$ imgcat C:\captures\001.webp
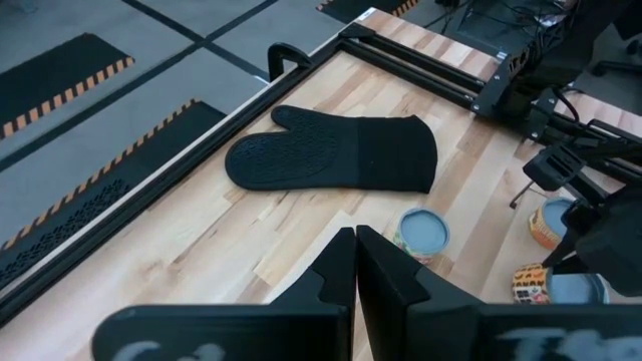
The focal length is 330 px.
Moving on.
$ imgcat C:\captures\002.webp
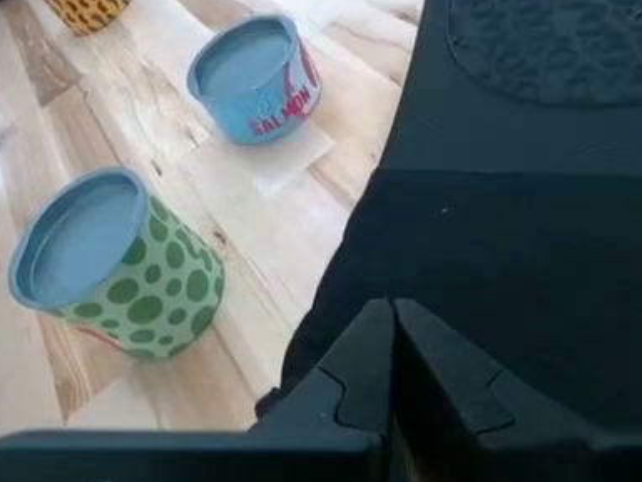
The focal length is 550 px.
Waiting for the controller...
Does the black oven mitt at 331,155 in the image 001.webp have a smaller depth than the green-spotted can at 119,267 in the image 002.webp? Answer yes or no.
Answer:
No
